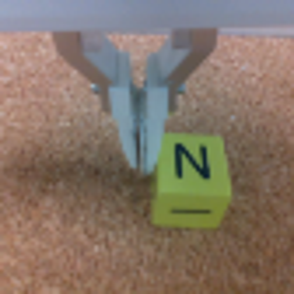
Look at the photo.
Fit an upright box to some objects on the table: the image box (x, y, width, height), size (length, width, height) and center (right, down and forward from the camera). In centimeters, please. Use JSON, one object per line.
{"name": "yellow letter cube", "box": [150, 133, 81, 95], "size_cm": [3.6, 3.6, 3.5], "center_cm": [2.0, 1.9, 18.9]}

